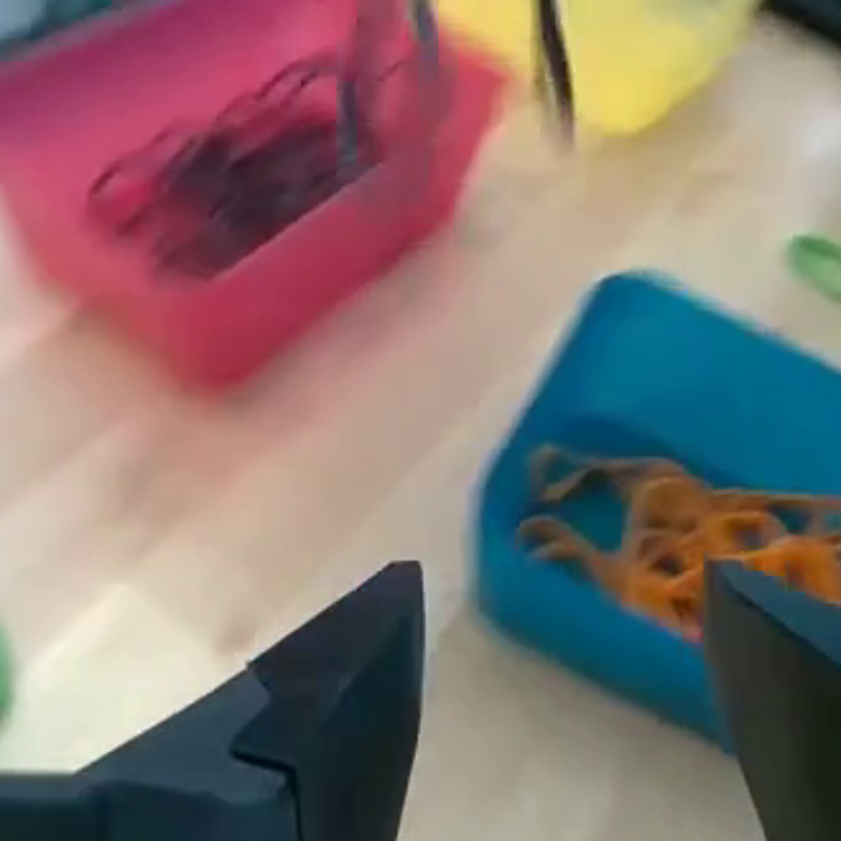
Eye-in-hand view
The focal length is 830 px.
[request] quick one: does the red basket at x=57, y=113 move right or left to get to the cut-off blue basket at x=674, y=383?
[reply] Right.
[request] Toward the red basket at x=57, y=113: must the yellow basket at x=651, y=47 shift left or right in the frame?
[reply] Left.
[request] Should the gripper move up or down in the image if it needs to get closer to the yellow basket at x=651, y=47?
[reply] Up.
[request] is the cut-off blue basket at x=674, y=383 down or up from the yellow basket at x=651, y=47 in the photo? one word answer
[reply] Down.
